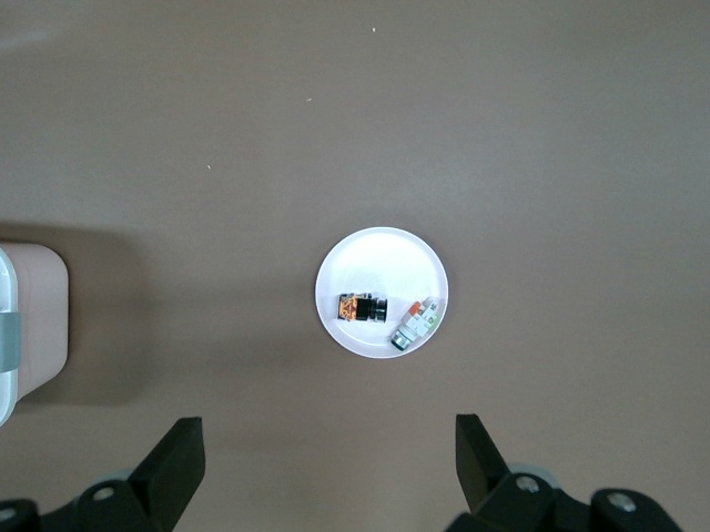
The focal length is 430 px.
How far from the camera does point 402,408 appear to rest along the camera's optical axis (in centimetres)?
62.8

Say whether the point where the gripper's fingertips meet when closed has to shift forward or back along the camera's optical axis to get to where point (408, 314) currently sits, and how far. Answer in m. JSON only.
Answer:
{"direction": "forward", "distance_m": 0.436}

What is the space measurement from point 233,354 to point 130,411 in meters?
0.177

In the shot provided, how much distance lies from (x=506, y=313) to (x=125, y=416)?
1.888 feet

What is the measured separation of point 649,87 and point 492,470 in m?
0.675

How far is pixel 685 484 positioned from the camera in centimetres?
64.2

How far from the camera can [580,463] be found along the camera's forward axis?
638 millimetres

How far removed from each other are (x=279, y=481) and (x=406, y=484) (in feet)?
0.625

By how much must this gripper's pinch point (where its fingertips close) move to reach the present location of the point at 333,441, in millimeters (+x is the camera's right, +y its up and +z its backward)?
(-25, -197, -468)

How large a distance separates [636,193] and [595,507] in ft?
2.069

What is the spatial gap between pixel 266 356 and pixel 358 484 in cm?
23.8

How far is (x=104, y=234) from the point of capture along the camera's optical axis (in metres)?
0.602

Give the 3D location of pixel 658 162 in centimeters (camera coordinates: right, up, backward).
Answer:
(42.4, 14.9, -59.9)

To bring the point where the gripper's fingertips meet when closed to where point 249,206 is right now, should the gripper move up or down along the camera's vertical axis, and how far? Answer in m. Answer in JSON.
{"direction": "up", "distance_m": 0.145}

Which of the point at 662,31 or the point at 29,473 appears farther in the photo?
the point at 29,473

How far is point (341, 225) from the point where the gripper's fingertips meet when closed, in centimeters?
45.6

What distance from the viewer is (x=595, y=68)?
0.587 meters

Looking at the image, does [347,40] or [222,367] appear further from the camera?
[222,367]

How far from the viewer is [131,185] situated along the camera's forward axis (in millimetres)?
597

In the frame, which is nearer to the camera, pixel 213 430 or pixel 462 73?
pixel 462 73

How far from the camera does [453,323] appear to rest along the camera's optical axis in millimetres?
617

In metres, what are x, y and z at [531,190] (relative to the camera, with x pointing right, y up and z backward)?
(0.245, 0.109, -0.601)

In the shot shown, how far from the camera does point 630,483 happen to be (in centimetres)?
64.1

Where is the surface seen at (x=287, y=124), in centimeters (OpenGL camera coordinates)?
(-9.6, 19.7, -59.1)

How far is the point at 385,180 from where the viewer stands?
59.9cm
